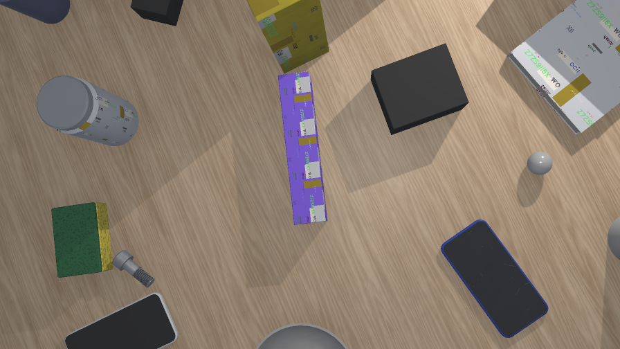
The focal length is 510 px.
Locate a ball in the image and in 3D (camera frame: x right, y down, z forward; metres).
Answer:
(540,163), at (0.289, -0.014, 0.644)

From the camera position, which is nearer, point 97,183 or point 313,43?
point 313,43

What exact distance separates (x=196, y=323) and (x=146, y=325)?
2.69 inches

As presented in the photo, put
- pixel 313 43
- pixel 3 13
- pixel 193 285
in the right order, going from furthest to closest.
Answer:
1. pixel 3 13
2. pixel 193 285
3. pixel 313 43

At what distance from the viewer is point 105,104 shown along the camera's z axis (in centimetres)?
62.8

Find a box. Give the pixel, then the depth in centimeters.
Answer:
[302, 148], 66.1 centimeters

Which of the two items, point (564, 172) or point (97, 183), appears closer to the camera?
point (564, 172)

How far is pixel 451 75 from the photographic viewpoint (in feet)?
2.116

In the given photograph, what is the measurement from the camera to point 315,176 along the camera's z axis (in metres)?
0.657

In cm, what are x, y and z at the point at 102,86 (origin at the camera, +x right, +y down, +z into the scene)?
(-29.8, -12.6, 73.8)

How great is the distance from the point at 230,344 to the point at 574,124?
1.755 ft

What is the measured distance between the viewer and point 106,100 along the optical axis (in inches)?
24.99

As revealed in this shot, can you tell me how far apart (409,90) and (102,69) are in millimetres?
439

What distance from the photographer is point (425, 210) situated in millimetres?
682

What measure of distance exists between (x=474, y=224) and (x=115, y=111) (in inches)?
19.07

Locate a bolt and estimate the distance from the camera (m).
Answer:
(132, 268), 0.693 m

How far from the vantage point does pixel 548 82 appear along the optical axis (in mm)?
661

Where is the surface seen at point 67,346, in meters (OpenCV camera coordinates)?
(-0.334, 0.237, 0.705)

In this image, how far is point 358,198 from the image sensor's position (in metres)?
0.691

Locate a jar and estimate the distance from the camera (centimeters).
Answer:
[86, 111], 59.3 centimeters

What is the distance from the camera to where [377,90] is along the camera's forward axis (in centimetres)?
66.8
